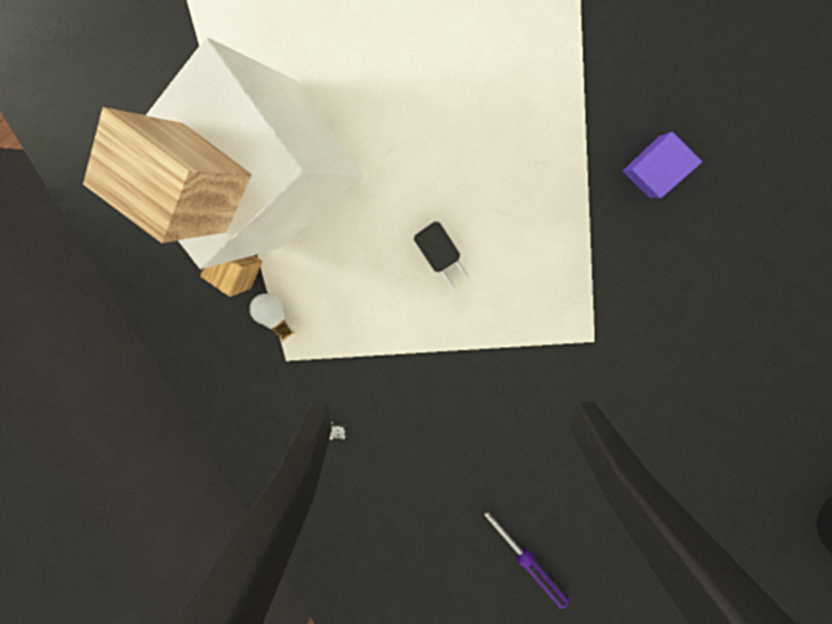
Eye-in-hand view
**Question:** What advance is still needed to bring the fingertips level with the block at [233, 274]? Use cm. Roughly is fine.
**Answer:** Around 21 cm forward.

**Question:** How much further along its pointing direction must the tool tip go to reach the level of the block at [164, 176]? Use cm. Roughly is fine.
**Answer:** Still 11 cm.

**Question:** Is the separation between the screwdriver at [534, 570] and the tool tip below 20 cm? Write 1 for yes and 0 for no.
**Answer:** 0

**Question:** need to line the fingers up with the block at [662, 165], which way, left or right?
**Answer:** Right, as far as I can tell.

